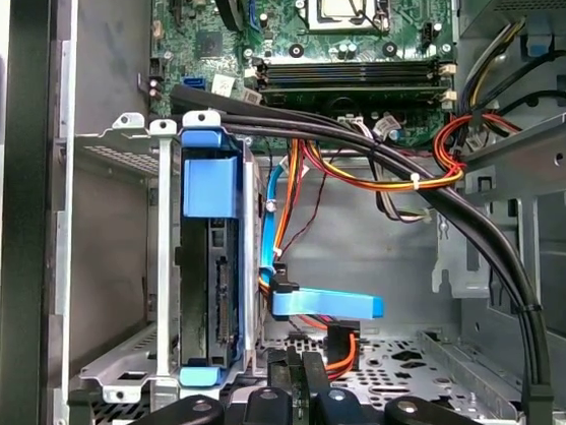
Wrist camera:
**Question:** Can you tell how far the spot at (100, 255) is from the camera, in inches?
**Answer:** 9.6 in.

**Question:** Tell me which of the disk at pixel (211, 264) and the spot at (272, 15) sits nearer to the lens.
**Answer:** The disk at pixel (211, 264).

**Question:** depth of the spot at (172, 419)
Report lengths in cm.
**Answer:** 9.8 cm.

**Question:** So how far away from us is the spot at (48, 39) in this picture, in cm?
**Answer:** 16.7 cm.

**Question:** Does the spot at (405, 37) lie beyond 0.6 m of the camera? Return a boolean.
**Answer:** False

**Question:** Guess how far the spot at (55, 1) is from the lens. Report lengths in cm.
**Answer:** 17.2 cm.

